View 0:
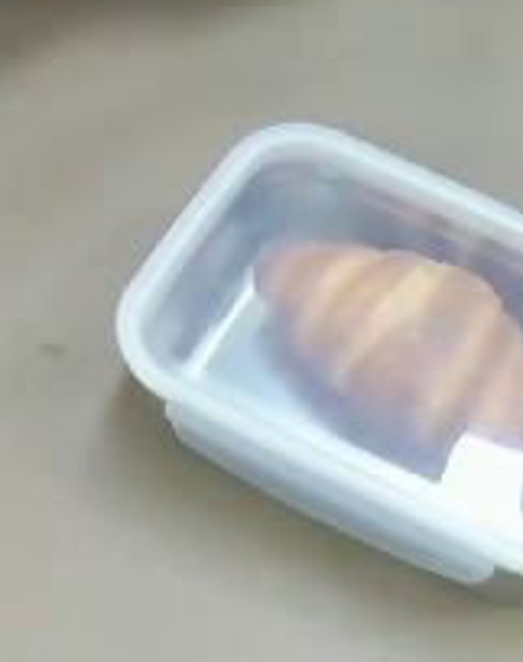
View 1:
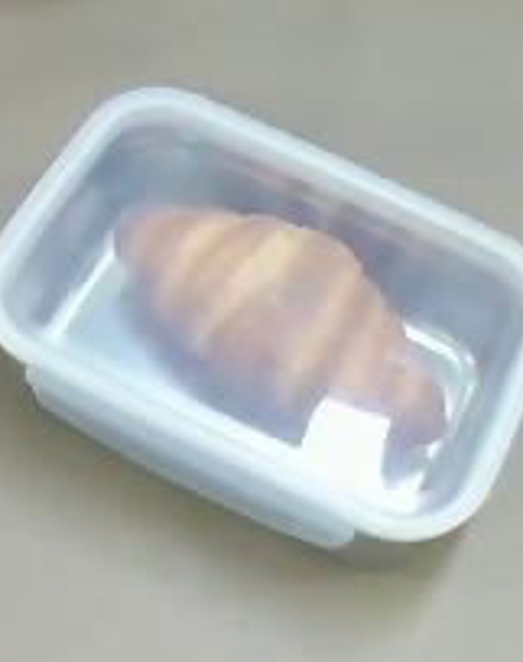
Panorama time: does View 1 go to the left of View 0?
no

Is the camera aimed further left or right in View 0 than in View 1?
left

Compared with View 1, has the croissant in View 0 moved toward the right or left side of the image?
right

